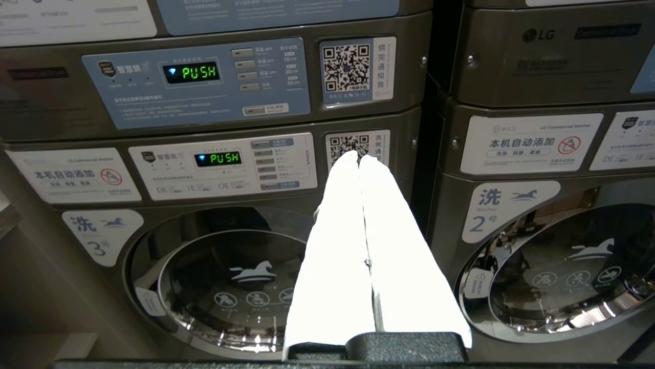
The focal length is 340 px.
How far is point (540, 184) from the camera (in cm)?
58.0
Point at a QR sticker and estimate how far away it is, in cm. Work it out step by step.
Position in the image: (346, 58)
Edges: (323, 69), (369, 67)
Size in the image = √((369 - 323)² + (69 - 67)²) = 46 px
True size ≈ 6.3 cm
Depth = focal length × true size / size in the image = 340 × 6.3 / 46 = 46.6 cm
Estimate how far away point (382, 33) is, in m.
0.43
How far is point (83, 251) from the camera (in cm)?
68.8
